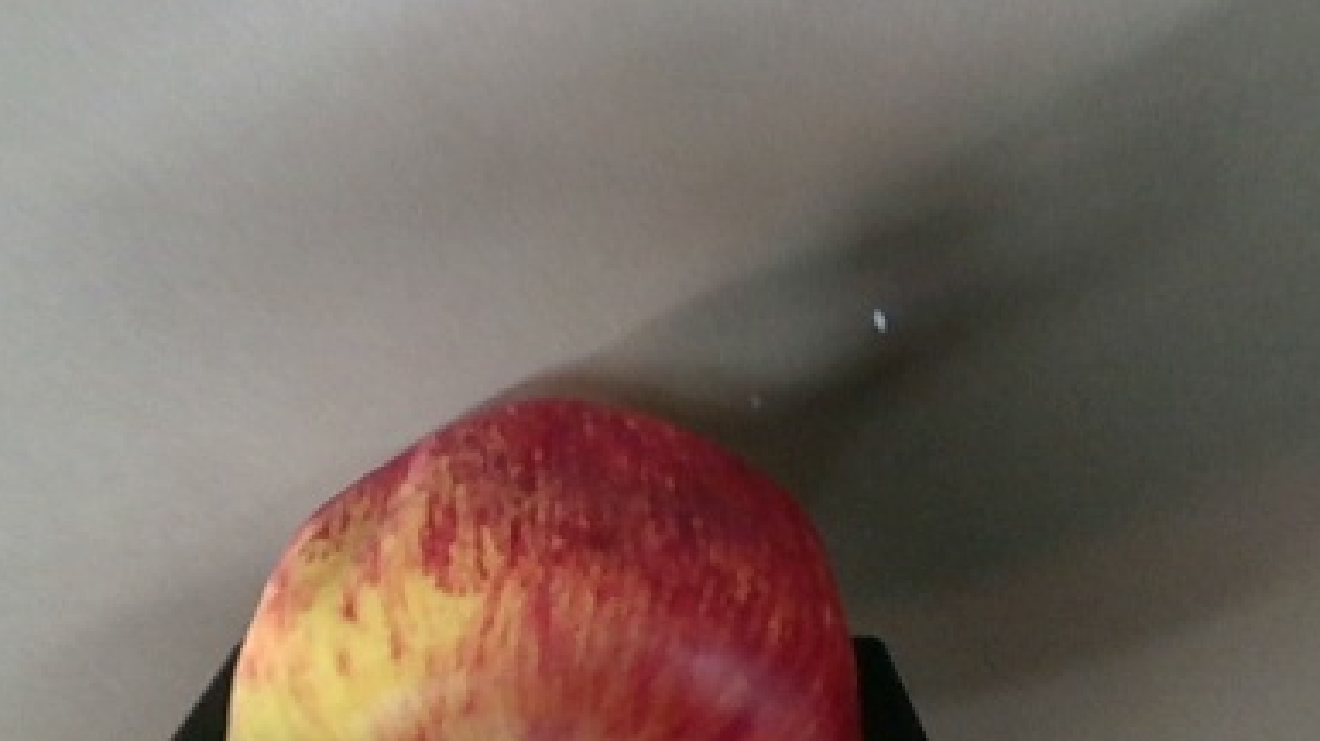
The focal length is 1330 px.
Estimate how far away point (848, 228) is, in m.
0.18
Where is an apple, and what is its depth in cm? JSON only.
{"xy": [543, 715], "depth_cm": 11.6}
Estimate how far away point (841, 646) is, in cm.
13.2
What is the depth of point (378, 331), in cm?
18.1
